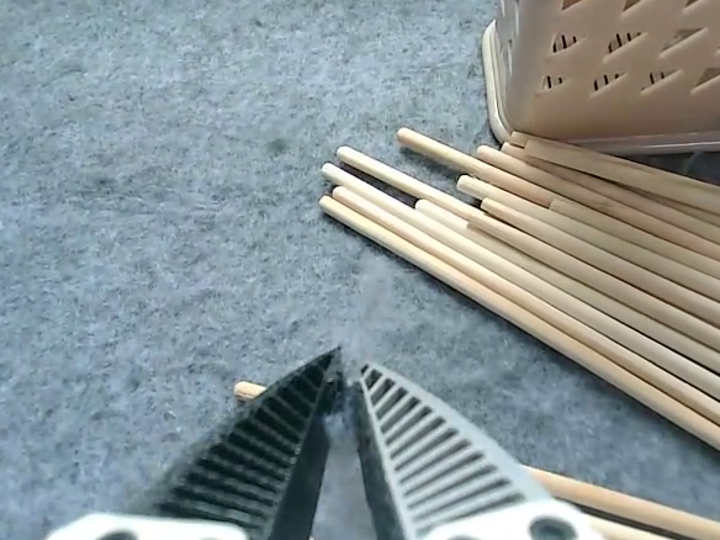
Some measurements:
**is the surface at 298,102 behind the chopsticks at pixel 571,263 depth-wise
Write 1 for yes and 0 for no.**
1

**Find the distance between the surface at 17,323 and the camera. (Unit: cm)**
~19.5 cm

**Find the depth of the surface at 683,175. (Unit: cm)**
~19.0 cm

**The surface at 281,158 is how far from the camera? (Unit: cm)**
~21.2 cm

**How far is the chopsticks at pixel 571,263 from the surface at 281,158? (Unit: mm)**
~111 mm

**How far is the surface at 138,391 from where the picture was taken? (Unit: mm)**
~179 mm

